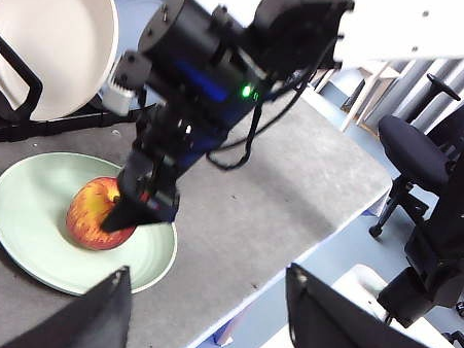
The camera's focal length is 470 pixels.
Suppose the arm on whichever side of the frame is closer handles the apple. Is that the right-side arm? no
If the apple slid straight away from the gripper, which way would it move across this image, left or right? left
